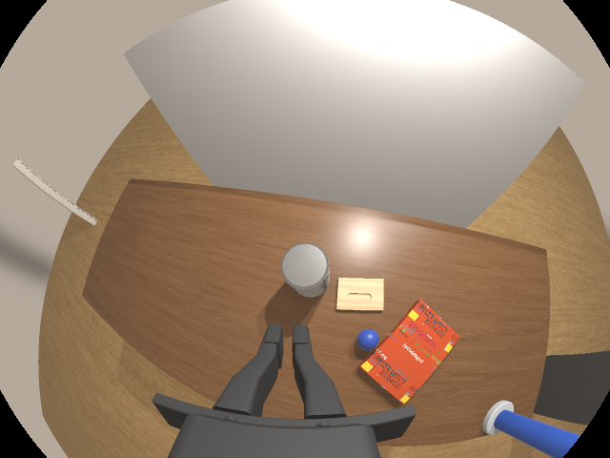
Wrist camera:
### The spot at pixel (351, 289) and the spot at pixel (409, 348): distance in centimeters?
16 centimetres

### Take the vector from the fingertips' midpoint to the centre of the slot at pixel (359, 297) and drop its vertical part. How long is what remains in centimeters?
10 centimetres

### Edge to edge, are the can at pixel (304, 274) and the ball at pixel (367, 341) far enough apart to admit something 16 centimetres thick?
no

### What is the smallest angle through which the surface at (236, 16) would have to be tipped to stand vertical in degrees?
0 deg

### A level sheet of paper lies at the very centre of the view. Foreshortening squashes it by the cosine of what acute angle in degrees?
26 deg

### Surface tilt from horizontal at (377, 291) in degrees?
0 deg

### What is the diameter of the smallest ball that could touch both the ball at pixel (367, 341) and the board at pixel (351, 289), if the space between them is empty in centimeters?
4 centimetres

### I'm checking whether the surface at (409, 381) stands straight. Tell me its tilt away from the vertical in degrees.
90 deg

